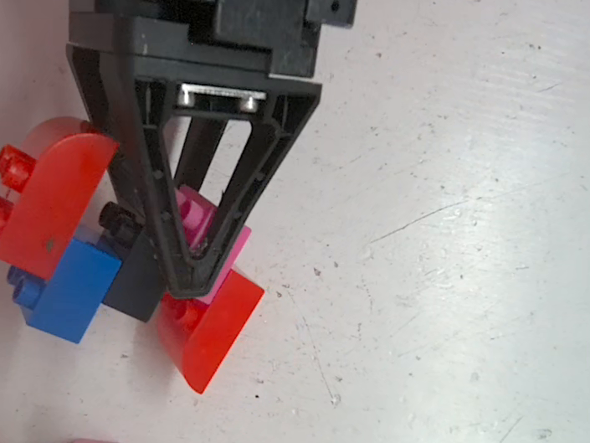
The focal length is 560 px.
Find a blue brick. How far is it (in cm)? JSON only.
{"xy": [59, 305], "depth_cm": 19.9}
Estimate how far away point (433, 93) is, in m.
0.27
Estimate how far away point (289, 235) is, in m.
0.26
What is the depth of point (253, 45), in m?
0.16
